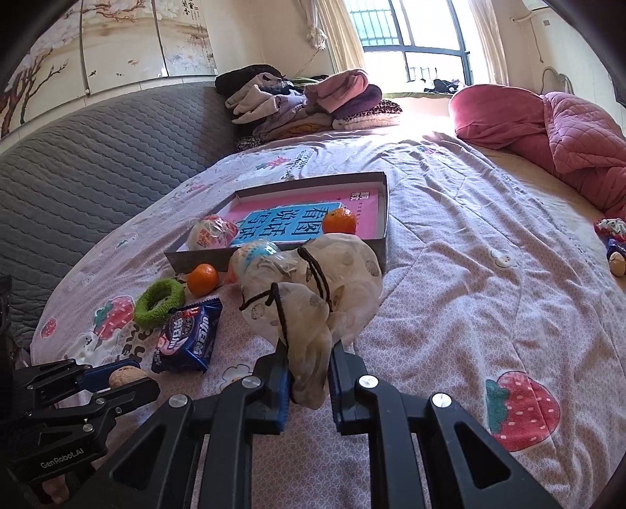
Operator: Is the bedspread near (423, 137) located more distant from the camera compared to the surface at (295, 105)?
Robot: No
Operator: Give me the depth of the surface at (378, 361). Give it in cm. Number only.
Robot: 14.9
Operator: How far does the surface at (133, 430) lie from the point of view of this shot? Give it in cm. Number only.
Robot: 12.4
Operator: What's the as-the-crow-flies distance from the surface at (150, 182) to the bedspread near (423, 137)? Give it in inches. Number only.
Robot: 40.7
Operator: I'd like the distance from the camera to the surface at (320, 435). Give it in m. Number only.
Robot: 0.119
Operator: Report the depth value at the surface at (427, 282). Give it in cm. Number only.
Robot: 19.4
